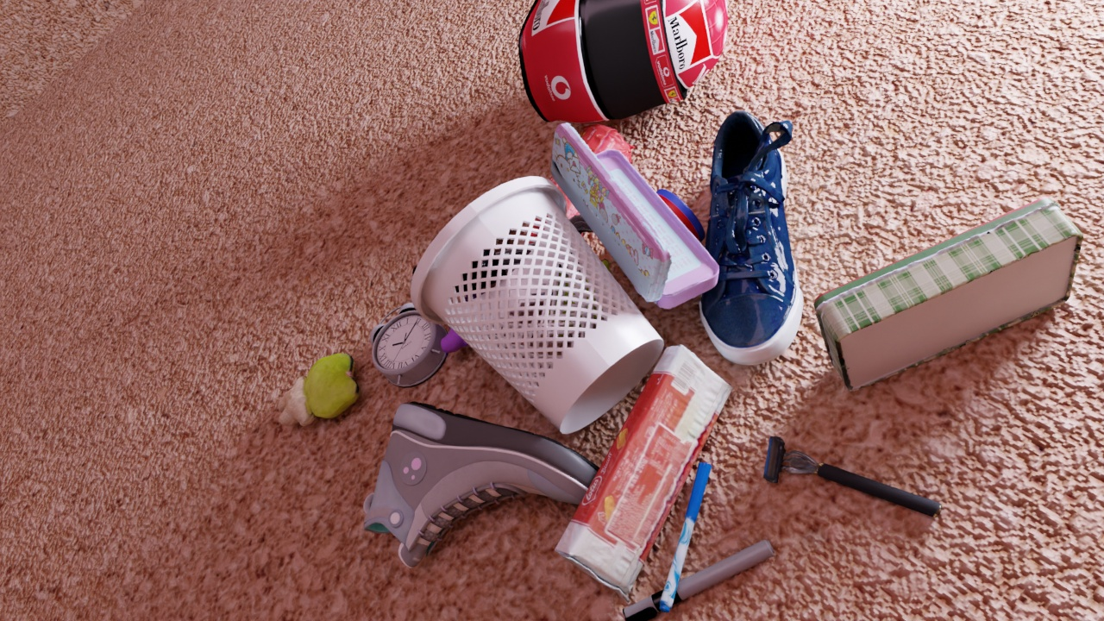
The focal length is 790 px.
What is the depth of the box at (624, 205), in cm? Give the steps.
Edge pixels: (559, 125), (693, 298)
Physical size ≈ 21.8 cm
Apparent size = √((693 - 559)² + (298 - 125)²) = 219 px
Depth = focal length × physical size / apparent size = 790 × 21.8 / 219 = 78.6 cm
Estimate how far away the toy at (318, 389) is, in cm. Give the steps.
Edge pixels: (281, 398), (358, 398)
Physical size ≈ 9.6 cm
Apparent size = 358 - 281 = 77 px
Depth = focal length × physical size / apparent size = 790 × 9.6 / 77 = 98.5 cm
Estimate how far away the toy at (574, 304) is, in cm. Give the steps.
Edge pixels: (571, 254), (570, 346)
Physical size ≈ 10.5 cm
Apparent size = √((571 - 570)² + (346 - 254)²) = 92 px
Depth = focal length × physical size / apparent size = 790 × 10.5 / 92 = 90.2 cm
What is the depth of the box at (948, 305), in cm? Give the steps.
Edge pixels: (826, 349), (1082, 237)
Physical size ≈ 23.9 cm
Apparent size = √((1082 - 826)² + (349 - 237)²) = 279 px
Depth = focal length × physical size / apparent size = 790 × 23.9 / 279 = 67.7 cm
